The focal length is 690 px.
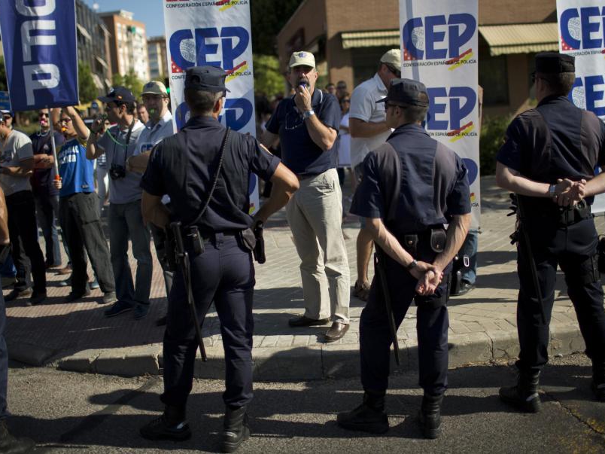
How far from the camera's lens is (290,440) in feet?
13.0

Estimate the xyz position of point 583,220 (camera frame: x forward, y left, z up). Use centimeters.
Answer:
(410, -169, 4)

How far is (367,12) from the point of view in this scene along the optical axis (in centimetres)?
2117

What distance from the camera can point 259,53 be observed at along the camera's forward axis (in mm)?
40241

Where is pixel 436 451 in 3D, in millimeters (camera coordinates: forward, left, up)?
(3714, -727, -1214)

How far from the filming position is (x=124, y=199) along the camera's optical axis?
248 inches

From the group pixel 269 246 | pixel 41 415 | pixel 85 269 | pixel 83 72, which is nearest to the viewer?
pixel 41 415

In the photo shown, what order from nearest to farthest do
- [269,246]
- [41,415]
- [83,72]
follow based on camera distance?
[41,415] < [269,246] < [83,72]

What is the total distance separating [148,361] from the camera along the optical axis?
5237 millimetres

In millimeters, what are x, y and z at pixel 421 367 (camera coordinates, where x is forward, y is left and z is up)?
(3931, -679, -806)

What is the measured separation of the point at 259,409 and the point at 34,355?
2.27 m

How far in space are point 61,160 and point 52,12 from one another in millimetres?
1535

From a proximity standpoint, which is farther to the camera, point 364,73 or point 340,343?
point 364,73

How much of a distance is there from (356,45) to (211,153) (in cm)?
1788

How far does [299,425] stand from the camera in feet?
13.6

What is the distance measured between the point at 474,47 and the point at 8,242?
12.7 feet

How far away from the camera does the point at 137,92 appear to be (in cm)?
7070

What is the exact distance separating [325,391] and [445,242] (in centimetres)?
149

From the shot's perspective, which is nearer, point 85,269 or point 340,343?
point 340,343

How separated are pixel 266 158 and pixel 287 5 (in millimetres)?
33984

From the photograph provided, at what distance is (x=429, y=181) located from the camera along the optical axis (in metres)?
3.83

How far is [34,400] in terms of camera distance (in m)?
4.83

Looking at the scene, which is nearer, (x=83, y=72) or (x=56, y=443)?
(x=56, y=443)
